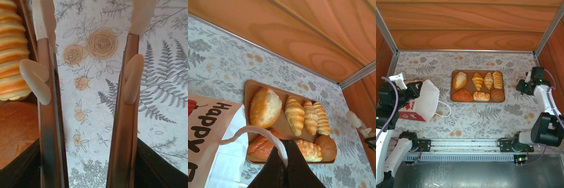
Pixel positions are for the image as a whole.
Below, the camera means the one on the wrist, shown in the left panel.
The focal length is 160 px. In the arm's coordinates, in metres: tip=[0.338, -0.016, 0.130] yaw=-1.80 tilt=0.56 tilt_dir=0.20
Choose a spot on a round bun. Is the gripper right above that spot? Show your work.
Round bun: at (9, 131)
Where the gripper would land: (110, 116)
Offset right in the picture: about -0.109 m
Offset up in the picture: about -0.012 m
Picture right, in the arm's axes = (cos(yaw), sin(yaw)) = (cos(-1.80), sin(-1.80)) = (-0.227, -0.974)
Picture up, in the arm's axes = (-sin(yaw), cos(yaw)) = (0.974, -0.227)
Move = offset right * picture right + offset up * picture up = -0.109 * (-0.227, -0.974) + (-0.012) * (0.974, -0.227) = (0.013, 0.109) m
New position = tip + move = (0.338, -0.016) + (0.013, 0.109) = (0.351, 0.093) m
Distance to move = sqrt(0.013^2 + 0.109^2) = 0.110 m
Lined up (within 0.02 m)? 0.110 >= 0.02, so no
